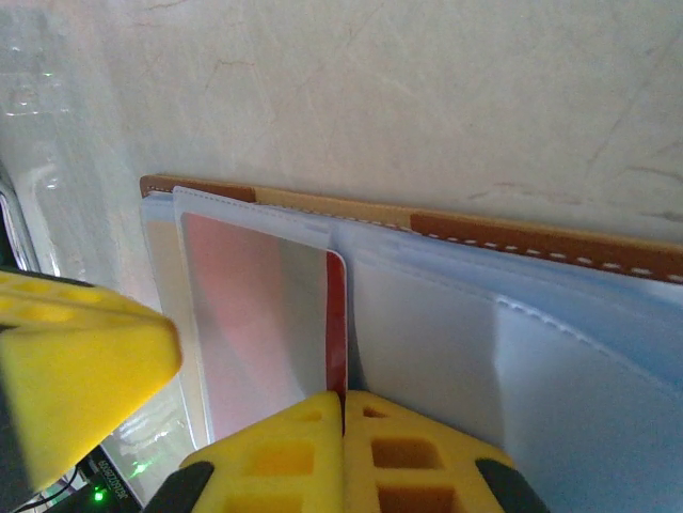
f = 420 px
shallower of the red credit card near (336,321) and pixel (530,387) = pixel (530,387)
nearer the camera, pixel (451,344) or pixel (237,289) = pixel (451,344)
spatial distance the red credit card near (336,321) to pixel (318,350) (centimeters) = 1.3
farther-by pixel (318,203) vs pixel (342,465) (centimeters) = 2.3
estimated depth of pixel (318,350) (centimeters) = 9.4
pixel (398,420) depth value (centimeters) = 7.6
